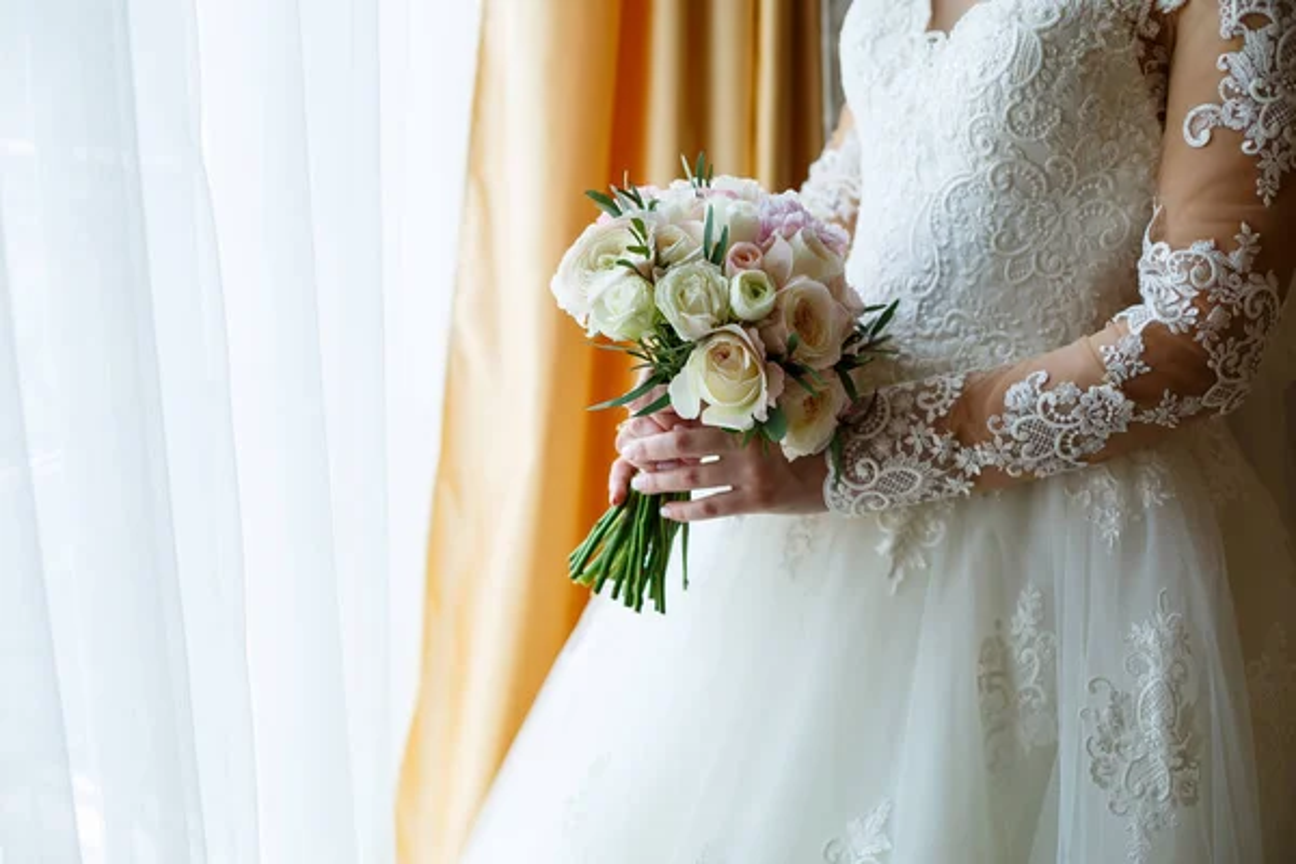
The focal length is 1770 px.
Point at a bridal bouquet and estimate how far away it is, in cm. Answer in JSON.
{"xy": [713, 338], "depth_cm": 134.1}
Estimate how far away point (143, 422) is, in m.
1.295
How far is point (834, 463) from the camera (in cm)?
142.2
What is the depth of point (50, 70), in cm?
124.6
